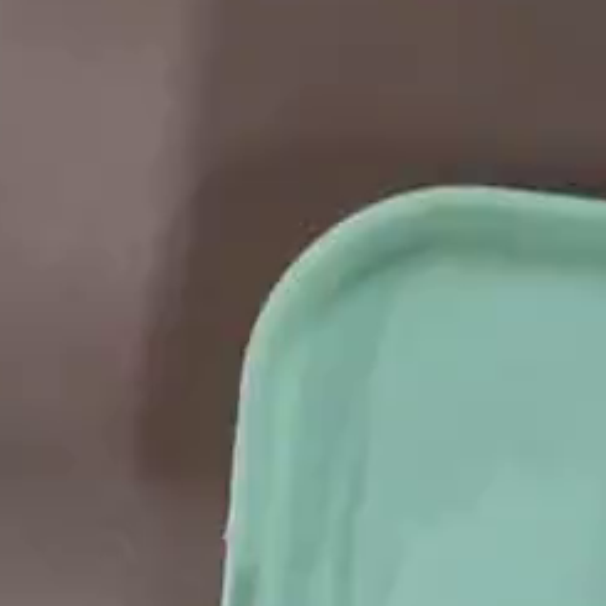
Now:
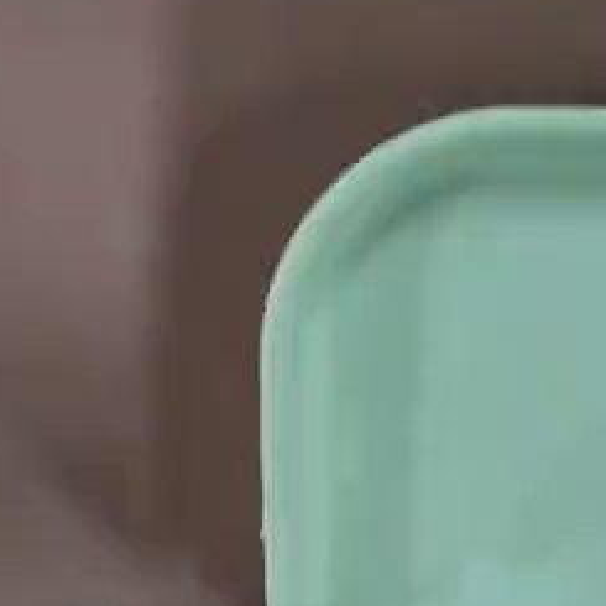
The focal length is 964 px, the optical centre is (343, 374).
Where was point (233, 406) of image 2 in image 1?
[221, 418]
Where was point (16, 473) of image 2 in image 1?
[19, 468]
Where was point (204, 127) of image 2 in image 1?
[211, 171]
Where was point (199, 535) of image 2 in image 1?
[182, 532]
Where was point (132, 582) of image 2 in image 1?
[118, 572]
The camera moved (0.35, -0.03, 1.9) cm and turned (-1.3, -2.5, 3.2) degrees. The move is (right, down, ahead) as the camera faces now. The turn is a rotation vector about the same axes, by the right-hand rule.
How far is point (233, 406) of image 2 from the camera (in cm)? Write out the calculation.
Same point in image 1: (221, 418)
Lens distortion: small
With the camera's turn undone = (221, 418) rotated by (1.3, 2.5, -3.2) degrees = (266, 401)
Shift in x = 266 − 233 = 33 px
Pixels from centre = 266 − 343 = -77 px
Depth = (focal length × move right − pixels from centre × move ahead) ÷ shift = (964 × 0.35 − (-77) × 1.9) ÷ 33 = (337.4 − (-146.3)) ÷ 33 = 483.7 ÷ 33 = 14.7 cm
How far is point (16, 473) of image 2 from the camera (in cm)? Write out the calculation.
Same point in image 1: (19, 468)
Lens distortion: small
With the camera's turn undone = (19, 468) rotated by (1.3, 2.5, -3.2) degrees = (71, 461)
Shift in x = 71 − 16 = 55 px
Pixels from centre = 71 − 343 = -272 px
Depth = (focal length × move right − pixels from centre × move ahead) ÷ shift = (964 × 0.35 − (-272) × 1.9) ÷ 55 = (337.4 − (-516.8)) ÷ 55 = 854.2 ÷ 55 = 15.5 cm
